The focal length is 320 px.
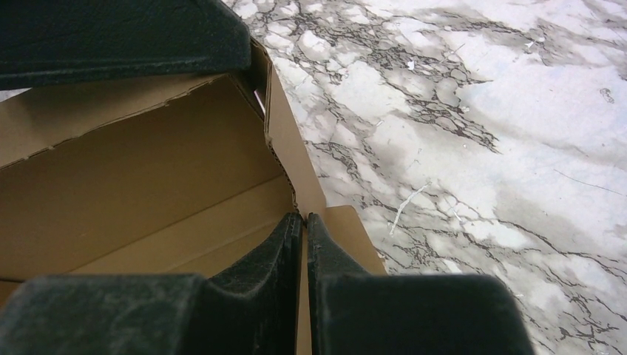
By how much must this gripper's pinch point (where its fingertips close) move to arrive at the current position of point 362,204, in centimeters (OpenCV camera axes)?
(3.6, -0.3, 5.9)

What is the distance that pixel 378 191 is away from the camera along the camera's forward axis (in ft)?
0.688

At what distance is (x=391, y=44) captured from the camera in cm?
25.9

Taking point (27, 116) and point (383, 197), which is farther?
point (383, 197)

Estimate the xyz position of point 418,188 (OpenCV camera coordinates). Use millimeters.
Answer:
(66, 6, 206)

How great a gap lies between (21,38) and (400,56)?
0.233 m

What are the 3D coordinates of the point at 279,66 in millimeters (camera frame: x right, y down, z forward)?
(-30, -95, 271)

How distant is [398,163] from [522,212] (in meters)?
0.078

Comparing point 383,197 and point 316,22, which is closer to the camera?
point 383,197

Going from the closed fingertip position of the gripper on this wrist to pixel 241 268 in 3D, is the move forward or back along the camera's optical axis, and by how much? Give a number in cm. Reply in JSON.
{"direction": "back", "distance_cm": 6.5}

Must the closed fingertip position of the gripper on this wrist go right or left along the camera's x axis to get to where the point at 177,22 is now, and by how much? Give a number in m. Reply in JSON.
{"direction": "left", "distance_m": 0.032}

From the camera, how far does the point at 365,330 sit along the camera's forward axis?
0.099ft

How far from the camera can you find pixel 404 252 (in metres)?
0.191

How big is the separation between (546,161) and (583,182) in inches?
0.87

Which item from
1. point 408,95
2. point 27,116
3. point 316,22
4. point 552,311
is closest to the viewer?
point 27,116

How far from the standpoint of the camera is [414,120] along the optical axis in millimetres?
227

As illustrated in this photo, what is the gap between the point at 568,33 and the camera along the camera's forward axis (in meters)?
0.233

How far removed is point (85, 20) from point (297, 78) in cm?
19.4

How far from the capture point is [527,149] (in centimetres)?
20.3

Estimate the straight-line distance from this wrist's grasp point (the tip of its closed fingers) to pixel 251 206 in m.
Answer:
0.067

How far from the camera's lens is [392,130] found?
22.6 centimetres

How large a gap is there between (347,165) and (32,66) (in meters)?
0.172

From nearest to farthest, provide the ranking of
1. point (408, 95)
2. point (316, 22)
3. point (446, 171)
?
point (446, 171), point (408, 95), point (316, 22)

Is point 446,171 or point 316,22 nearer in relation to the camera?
point 446,171

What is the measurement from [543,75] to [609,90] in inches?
1.54

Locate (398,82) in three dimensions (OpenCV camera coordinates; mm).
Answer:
(63, -73, 242)

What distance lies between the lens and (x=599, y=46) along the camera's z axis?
0.734 feet
